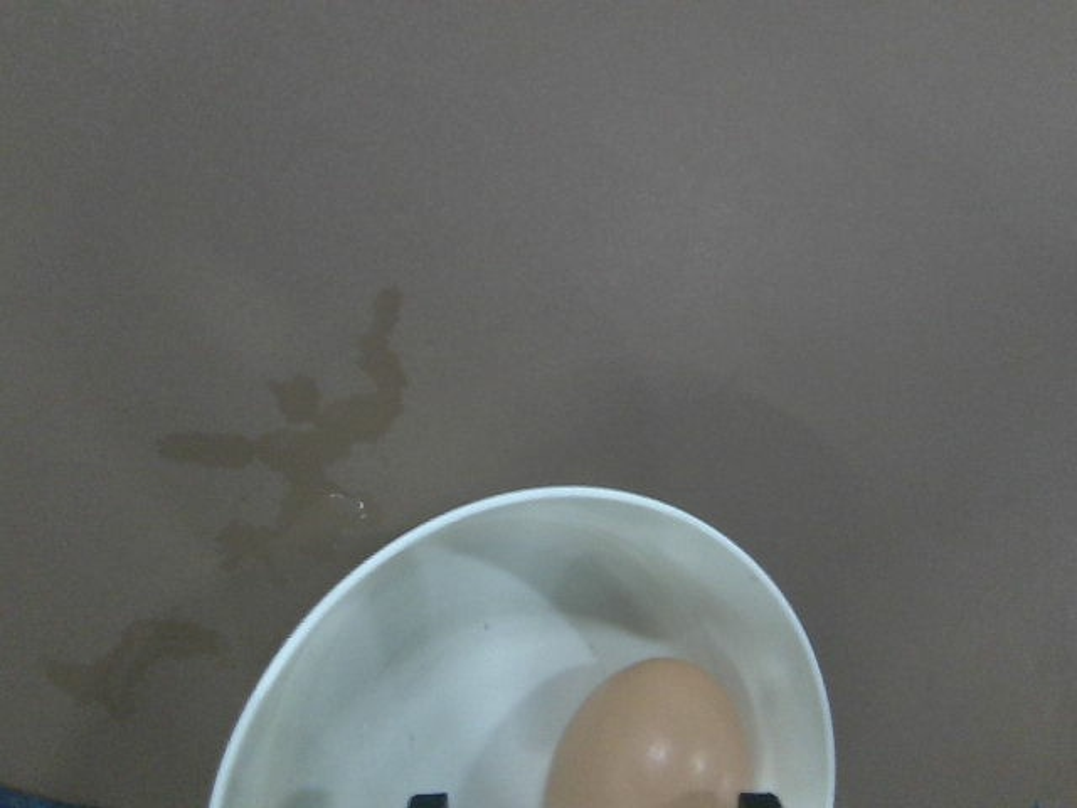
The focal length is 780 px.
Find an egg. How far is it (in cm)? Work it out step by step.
Position in the image: (657, 739)
Edges: (564, 733), (742, 733)
Size in pixels = 742 − 564 = 178 px
Real size ≈ 3.9 cm
Distance from the camera = focal length × real size / size in pixels = 780 × 3.9 / 178 = 17.1 cm
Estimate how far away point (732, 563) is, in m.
0.17
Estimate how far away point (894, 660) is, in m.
0.23
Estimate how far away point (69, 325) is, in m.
0.15
